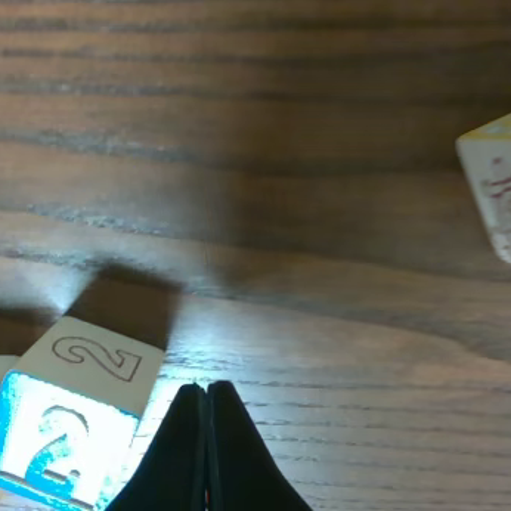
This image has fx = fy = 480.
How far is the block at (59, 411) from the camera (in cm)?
9.9
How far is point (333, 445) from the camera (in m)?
0.127
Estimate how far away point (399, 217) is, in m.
0.112
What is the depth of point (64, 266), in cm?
12.3
